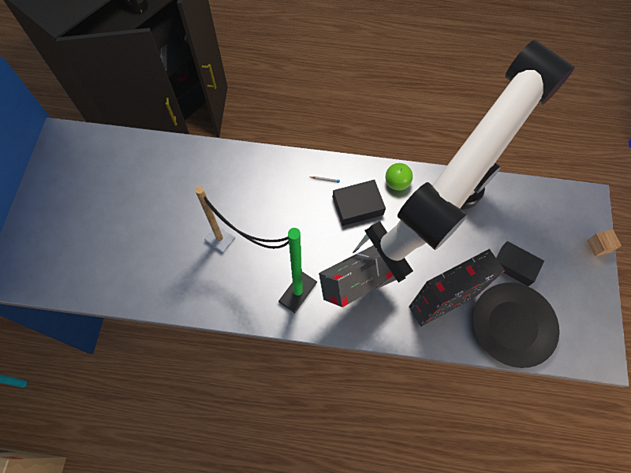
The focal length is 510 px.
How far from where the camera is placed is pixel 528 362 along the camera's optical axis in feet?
4.058

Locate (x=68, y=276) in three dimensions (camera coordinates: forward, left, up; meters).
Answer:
(1.321, 0.638, -0.103)

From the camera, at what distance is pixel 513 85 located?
3.284ft

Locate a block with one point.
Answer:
(603,243)

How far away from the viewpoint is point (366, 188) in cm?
138.2

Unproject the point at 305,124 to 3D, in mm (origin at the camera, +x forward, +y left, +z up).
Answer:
(2439, 47, 536)

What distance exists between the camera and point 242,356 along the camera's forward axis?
2019 millimetres

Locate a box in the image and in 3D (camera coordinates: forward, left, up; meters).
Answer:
(519, 263), at (1.307, -0.521, -0.070)

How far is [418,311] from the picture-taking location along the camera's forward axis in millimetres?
1246

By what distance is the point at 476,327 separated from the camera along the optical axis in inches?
49.85

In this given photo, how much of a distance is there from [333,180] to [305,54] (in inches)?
55.36

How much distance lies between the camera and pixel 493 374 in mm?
2006

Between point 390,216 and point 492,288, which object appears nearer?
point 492,288

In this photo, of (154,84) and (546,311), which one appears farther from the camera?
(154,84)

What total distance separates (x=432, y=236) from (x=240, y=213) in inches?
24.95

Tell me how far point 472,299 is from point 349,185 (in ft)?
1.427

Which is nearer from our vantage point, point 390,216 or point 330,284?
point 330,284

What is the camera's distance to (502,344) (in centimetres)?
126.5

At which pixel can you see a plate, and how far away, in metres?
(516, 325), 1.284 metres

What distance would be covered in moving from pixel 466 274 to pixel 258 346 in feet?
3.731
